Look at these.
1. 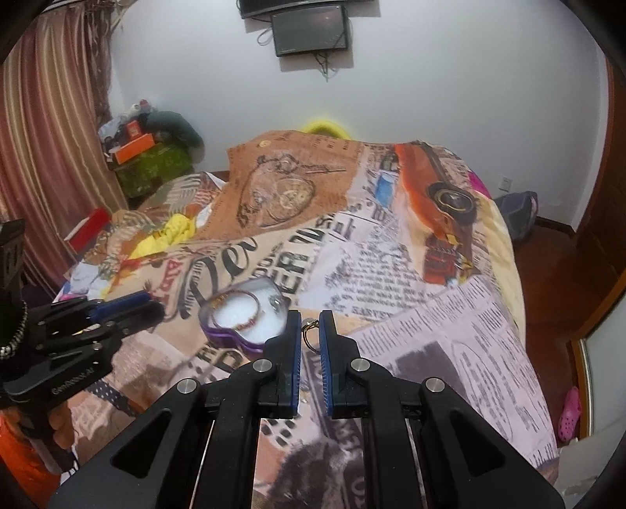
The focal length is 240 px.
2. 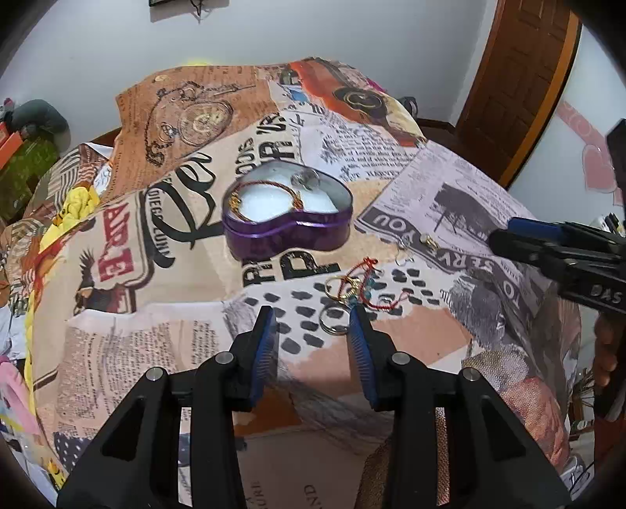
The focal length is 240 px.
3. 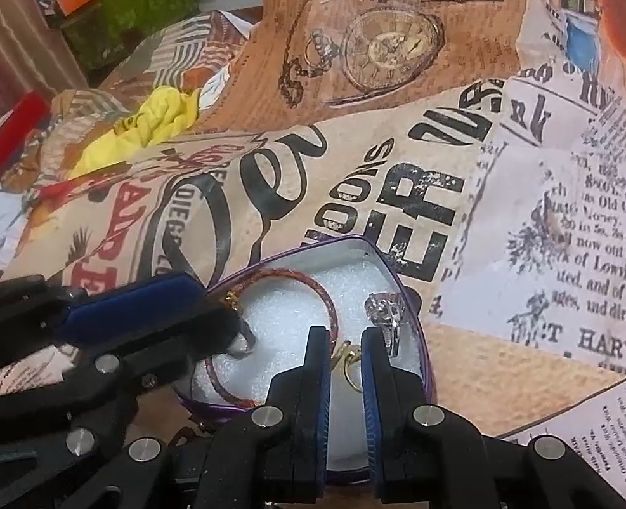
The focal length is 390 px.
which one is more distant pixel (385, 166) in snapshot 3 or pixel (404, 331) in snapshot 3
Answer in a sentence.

Comparing how far pixel (385, 166) in snapshot 3 and pixel (404, 331) in snapshot 3 are from the camera, the farther is pixel (385, 166) in snapshot 3.

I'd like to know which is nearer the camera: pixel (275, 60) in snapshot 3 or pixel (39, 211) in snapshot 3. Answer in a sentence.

Checking pixel (275, 60) in snapshot 3 against pixel (39, 211) in snapshot 3, the one with less depth is pixel (39, 211) in snapshot 3.

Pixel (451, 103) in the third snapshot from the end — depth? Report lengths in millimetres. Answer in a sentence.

Pixel (451, 103) in the third snapshot from the end has a depth from the camera of 933 mm.

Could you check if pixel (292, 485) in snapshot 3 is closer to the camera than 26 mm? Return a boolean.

False

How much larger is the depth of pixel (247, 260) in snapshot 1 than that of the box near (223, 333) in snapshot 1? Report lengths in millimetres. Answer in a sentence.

Taking the box near (223, 333) in snapshot 1 as the reference, pixel (247, 260) in snapshot 1 is farther away by 151 mm.

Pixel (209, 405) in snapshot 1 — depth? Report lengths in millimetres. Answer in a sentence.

Looking through the camera, pixel (209, 405) in snapshot 1 is about 60 mm away.

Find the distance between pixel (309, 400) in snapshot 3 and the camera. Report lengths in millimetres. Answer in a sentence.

Along the camera's viewing axis, pixel (309, 400) in snapshot 3 is 85 mm out.

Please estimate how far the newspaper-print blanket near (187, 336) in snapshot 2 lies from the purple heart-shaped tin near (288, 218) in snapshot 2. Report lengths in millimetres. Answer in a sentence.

A straight line from the newspaper-print blanket near (187, 336) in snapshot 2 to the purple heart-shaped tin near (288, 218) in snapshot 2 would be 104 mm long.

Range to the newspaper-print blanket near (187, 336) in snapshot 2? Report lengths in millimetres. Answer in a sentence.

The scene depth at the newspaper-print blanket near (187, 336) in snapshot 2 is 132 mm.

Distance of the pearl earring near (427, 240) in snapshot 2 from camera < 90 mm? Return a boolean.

False

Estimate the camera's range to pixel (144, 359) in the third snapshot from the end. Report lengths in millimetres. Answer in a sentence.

Pixel (144, 359) in the third snapshot from the end sits 225 mm from the camera.

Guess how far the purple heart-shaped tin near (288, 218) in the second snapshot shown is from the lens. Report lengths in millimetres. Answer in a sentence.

The photo places the purple heart-shaped tin near (288, 218) in the second snapshot shown at a depth of 163 mm.

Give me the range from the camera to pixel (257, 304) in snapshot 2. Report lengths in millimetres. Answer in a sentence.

Pixel (257, 304) in snapshot 2 has a depth from the camera of 146 mm.

